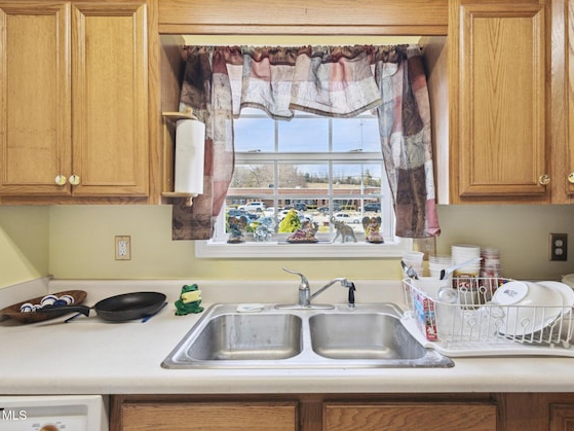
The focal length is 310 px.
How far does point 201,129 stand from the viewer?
1329 mm

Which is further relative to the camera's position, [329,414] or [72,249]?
[72,249]

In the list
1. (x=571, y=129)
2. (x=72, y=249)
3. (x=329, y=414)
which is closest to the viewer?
(x=329, y=414)

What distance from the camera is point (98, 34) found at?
121 cm

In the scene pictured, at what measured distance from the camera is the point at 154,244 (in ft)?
5.12

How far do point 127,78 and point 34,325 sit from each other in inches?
40.4

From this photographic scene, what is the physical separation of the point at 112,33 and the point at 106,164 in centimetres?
50

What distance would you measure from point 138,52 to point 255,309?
1.14 meters

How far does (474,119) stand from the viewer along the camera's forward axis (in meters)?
1.16

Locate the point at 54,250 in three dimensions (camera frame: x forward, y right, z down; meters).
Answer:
(1.57, -1.13, 0.17)

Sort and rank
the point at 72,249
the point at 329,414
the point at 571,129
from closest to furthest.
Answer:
the point at 329,414
the point at 571,129
the point at 72,249

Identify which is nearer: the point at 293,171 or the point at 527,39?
the point at 527,39

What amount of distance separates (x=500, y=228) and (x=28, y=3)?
2.22m

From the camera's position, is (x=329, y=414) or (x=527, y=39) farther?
(x=527, y=39)

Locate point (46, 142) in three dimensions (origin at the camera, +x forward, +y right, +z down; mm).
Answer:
(1213, -903, -275)

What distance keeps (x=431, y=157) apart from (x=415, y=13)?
58 cm

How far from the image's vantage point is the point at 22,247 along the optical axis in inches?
55.9

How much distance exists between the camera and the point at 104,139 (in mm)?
1211

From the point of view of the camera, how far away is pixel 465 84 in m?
1.16

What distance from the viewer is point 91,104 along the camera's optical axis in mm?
1209

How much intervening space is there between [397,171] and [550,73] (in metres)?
0.65

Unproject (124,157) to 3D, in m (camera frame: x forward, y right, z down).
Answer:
(1.21, -0.62, -0.22)

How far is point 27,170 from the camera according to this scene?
1.22 m
